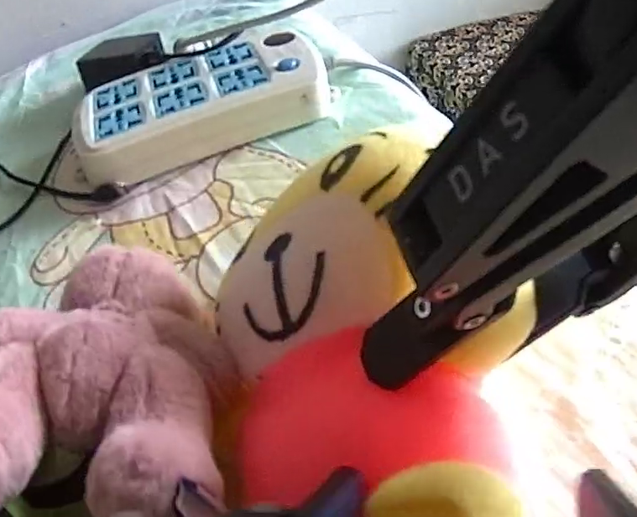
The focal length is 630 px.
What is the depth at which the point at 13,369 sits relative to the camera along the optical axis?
7.38 inches

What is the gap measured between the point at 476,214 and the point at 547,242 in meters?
0.02

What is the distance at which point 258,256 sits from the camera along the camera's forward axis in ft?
0.67

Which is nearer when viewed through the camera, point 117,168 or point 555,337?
point 555,337

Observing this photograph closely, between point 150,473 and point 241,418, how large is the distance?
0.138ft

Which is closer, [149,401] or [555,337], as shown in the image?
[149,401]

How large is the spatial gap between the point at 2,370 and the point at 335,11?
582 mm

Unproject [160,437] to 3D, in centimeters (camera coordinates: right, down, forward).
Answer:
(-4.5, 4.7, 16.4)

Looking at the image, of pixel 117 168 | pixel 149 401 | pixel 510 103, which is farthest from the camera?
pixel 117 168

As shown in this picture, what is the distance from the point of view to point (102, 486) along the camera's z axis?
0.15 m

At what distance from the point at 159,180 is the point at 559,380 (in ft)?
0.86

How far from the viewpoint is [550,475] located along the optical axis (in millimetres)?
212

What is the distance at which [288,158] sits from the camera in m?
0.37

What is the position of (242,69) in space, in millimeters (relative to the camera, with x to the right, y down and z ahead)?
(-54, -122, 396)

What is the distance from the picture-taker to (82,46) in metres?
0.52

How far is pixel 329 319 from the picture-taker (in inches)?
6.98

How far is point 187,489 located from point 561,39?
0.450 ft

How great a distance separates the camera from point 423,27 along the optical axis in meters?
0.73

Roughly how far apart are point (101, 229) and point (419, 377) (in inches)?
10.29

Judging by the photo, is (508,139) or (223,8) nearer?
(508,139)

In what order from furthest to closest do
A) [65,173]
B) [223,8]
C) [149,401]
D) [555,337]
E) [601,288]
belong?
1. [223,8]
2. [65,173]
3. [555,337]
4. [149,401]
5. [601,288]

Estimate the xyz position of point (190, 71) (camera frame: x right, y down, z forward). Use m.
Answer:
(-0.091, -0.126, 0.406)

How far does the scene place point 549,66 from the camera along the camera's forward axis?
7.7cm
